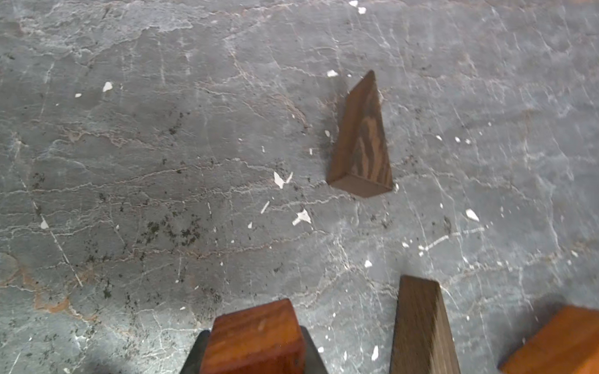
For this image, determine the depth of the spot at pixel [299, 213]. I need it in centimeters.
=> I'd estimate 17.2 cm.
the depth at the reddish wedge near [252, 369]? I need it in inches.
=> The camera is 2.6 in from the reddish wedge near [252, 369].
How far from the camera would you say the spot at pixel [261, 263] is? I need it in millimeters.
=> Looks like 160 mm.
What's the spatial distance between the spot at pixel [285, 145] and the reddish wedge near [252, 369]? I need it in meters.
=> I get 0.127 m.
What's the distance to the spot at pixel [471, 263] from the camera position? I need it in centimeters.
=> Maybe 20.0 cm.
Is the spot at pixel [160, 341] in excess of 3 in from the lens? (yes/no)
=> Yes.
